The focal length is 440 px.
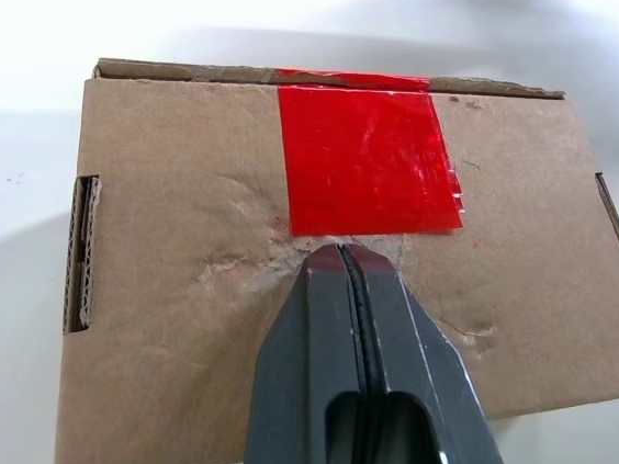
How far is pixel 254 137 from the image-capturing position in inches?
4.55

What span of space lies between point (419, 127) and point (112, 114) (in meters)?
0.086

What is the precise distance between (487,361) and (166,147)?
3.83 inches

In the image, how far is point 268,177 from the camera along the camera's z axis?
11.3 cm

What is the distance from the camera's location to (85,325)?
0.296 feet

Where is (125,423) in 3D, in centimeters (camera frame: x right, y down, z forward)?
(-3.6, 3.7, 8.4)

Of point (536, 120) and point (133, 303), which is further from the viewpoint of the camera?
point (536, 120)

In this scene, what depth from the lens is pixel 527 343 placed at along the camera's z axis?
11.1cm

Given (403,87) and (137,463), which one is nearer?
(137,463)

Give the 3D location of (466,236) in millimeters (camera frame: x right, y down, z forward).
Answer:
(44, 1, 119)

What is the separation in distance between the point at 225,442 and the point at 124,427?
20 mm

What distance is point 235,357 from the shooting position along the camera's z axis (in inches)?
3.73

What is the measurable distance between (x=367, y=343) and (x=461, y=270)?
60mm

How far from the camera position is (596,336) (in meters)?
0.117

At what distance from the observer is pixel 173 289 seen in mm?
97

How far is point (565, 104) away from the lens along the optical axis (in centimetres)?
15.0

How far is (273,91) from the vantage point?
0.123 m

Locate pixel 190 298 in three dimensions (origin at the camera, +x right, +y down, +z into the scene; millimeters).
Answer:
(-27, 15, 97)

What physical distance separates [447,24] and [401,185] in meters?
0.164

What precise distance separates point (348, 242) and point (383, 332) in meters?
0.047

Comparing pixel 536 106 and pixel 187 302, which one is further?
pixel 536 106
